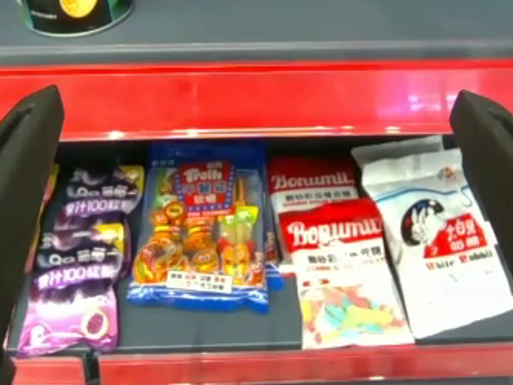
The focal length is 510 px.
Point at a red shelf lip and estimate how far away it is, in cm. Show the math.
Position in the image: (307, 97)
Edges: (335, 62), (336, 134)
Size in pixels = √((336 - 335)² + (134 - 62)²) = 72 px
Real size ≈ 3.9 cm
Depth = focal length · real size / size in pixels = 510 · 3.9 / 72 = 27.6 cm
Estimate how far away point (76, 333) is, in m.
0.564
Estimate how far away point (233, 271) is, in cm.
58.9
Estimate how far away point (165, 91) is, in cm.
26.3
